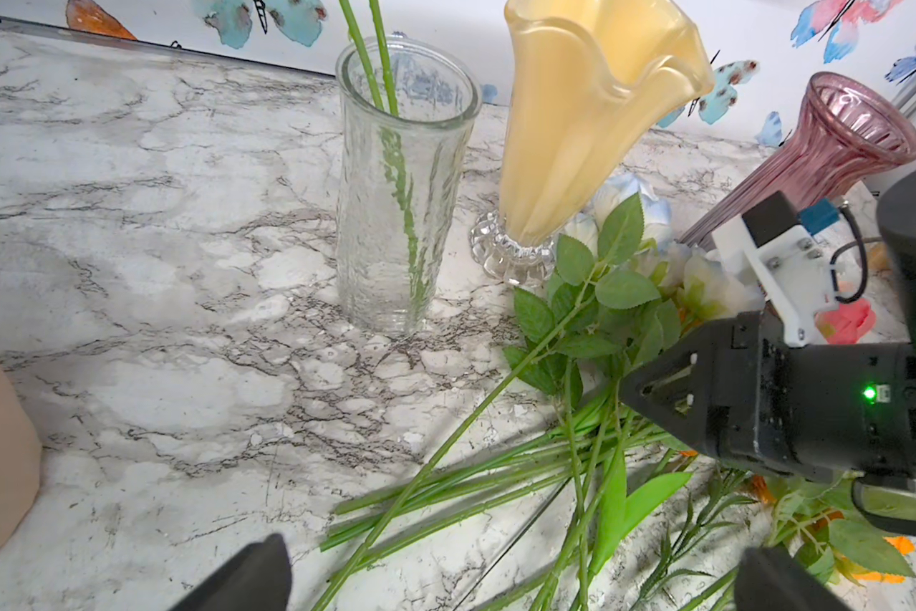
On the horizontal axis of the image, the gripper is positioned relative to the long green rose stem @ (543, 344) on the left.
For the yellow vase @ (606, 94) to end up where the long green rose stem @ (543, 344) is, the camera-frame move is 2.9 cm to the left, 14.6 cm down and 10.6 cm forward.
